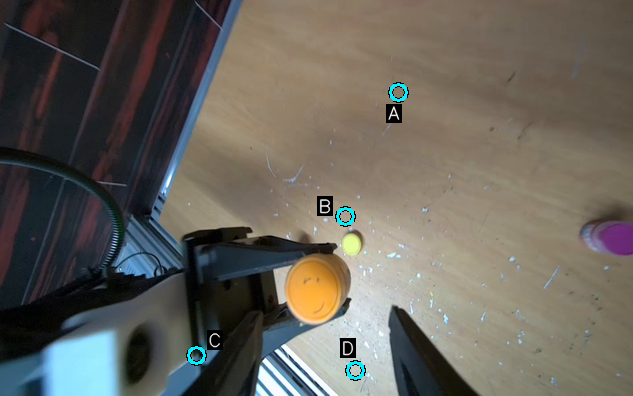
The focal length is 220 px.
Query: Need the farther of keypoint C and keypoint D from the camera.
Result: Between keypoint C and keypoint D, the one lying at greater depth is keypoint D.
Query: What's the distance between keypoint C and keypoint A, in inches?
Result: A string stretched from keypoint C to keypoint A would measure 15.5 in.
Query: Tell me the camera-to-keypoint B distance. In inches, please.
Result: Relative to the camera, keypoint B sits at a depth of 14.9 in.
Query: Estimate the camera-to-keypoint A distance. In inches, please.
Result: Keypoint A has a depth from the camera of 14.2 in.
